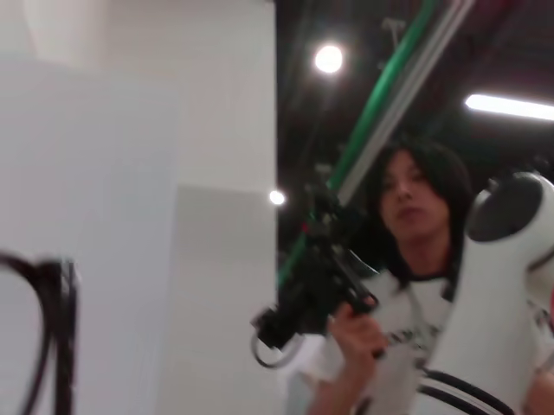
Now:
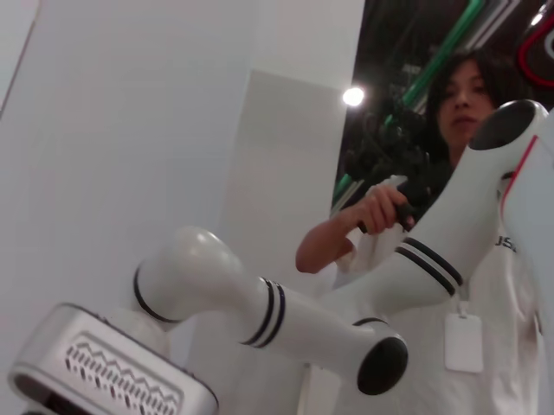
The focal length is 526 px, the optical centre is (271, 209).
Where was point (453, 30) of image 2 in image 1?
[357, 128]
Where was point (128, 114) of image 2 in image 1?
[32, 247]
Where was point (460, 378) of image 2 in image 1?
out of view
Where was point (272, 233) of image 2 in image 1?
[214, 356]
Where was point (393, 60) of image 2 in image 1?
[305, 160]
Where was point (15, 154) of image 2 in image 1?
out of view
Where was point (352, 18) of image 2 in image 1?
[266, 124]
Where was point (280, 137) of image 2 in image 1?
[209, 247]
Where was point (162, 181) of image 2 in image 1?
[80, 324]
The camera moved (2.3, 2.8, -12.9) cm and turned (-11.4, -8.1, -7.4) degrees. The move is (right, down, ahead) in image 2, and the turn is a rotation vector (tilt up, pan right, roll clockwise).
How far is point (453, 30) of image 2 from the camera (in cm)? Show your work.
Same point in image 1: (357, 128)
Lens distortion: small
Without the rotation = (357, 128) rotated by (11.4, 8.1, 7.4) degrees = (460, 29)
Parallax in x = 460 - 453 = 7 px, too small to triangulate
Depth by eye ≈ 393.3 cm
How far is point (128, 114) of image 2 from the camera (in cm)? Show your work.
Same point in image 1: (32, 247)
Lens distortion: small
Without the rotation = (32, 247) rotated by (11.4, 8.1, 7.4) degrees = (119, 117)
Parallax in x = 119 - 128 = -9 px, too small to triangulate
Depth by eye ≈ 92.9 cm
